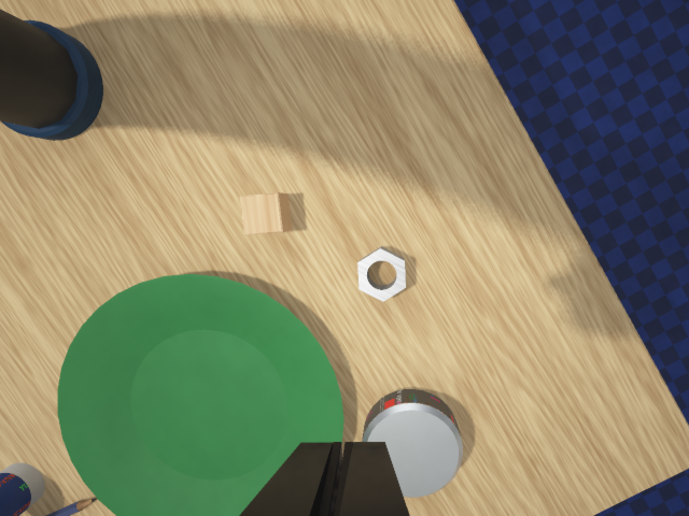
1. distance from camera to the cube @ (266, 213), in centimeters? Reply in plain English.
The estimated depth of the cube @ (266, 213) from the camera is 32.6 centimeters.
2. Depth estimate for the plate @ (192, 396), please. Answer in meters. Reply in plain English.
Looking through the camera, the plate @ (192, 396) is about 0.384 meters away.
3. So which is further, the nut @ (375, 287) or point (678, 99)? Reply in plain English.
For the nut @ (375, 287) versus point (678, 99), the deeper object is point (678, 99).
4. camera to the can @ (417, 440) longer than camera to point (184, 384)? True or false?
false
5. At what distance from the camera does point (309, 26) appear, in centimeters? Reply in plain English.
Point (309, 26) appears at a camera distance of 33.4 centimeters.
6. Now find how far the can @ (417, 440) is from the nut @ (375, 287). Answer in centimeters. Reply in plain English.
A string stretched from the nut @ (375, 287) to the can @ (417, 440) would measure 13.0 centimeters.
